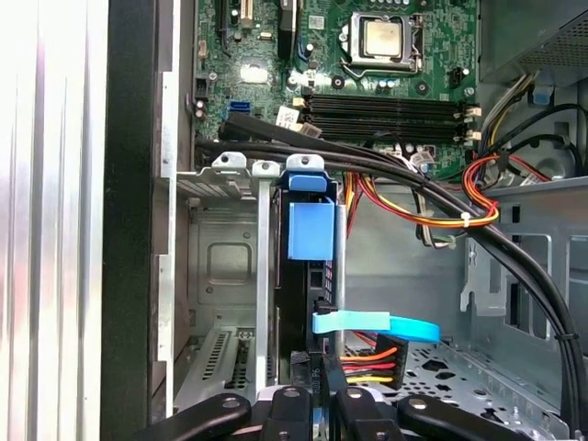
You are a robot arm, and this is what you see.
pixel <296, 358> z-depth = 0.168 m
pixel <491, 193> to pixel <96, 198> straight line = 0.327 m
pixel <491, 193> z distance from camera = 0.288 m
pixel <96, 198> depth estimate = 0.308 m
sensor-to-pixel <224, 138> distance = 0.279 m
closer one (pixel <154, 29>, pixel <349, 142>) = pixel <154, 29>
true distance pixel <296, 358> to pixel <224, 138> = 0.179 m
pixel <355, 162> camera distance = 0.242 m
